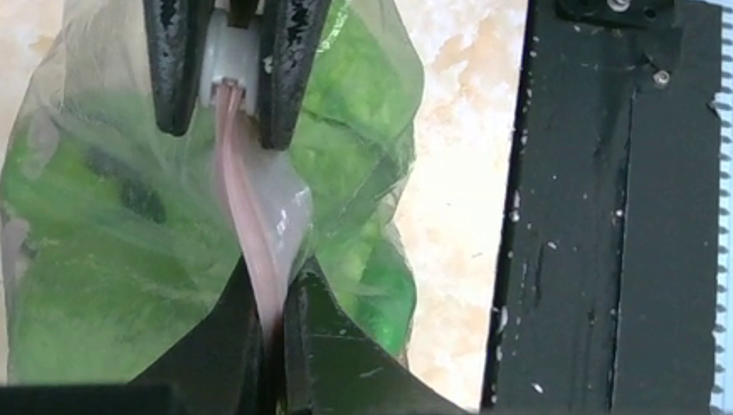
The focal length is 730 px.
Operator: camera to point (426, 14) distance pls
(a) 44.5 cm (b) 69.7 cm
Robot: a
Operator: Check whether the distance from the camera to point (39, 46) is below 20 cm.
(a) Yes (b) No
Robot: b
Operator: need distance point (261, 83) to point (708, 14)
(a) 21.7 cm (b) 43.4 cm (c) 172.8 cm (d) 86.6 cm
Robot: b
